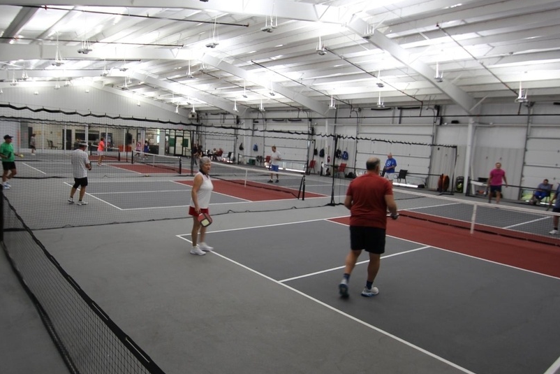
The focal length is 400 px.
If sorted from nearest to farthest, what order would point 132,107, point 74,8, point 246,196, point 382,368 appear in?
point 382,368 < point 74,8 < point 246,196 < point 132,107

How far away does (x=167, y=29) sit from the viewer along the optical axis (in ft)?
53.8

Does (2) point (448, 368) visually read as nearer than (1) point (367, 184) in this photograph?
Yes

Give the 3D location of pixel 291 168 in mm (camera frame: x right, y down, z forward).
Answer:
(778, -1530, 31754)

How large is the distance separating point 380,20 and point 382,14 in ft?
1.29

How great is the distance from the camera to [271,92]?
26712 millimetres

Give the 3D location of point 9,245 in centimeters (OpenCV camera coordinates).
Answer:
(-494, 106, 680)

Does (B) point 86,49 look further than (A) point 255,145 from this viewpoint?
No

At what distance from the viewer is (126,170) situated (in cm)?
2228

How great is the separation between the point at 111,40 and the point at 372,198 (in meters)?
16.9

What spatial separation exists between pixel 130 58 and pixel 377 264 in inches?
694

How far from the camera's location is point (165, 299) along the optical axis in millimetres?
5138

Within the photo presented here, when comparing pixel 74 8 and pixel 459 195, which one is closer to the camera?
pixel 74 8

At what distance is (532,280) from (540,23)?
9.28m

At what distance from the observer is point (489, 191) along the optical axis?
17.2 meters

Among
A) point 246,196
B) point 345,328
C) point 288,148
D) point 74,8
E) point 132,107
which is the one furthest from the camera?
point 132,107

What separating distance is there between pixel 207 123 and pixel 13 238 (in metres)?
35.0

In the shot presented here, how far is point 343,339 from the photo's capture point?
456 cm

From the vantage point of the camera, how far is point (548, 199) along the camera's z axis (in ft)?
62.6

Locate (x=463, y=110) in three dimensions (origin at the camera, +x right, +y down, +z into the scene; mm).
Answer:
(9657, -4125, 22240)

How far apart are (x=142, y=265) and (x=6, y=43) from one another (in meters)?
16.8

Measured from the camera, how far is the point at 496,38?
14477 mm

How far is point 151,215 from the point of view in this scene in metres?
10.6
